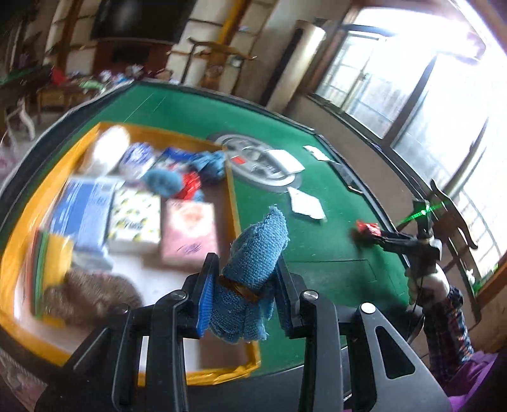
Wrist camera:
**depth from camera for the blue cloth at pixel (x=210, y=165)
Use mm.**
253 millimeters.

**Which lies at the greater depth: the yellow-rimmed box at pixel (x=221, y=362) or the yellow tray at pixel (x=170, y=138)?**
I think the yellow tray.

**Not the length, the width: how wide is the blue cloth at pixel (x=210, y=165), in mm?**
42 millimeters wide.

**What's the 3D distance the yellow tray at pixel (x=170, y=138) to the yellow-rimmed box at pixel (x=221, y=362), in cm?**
About 30.1 centimeters, straight-line.

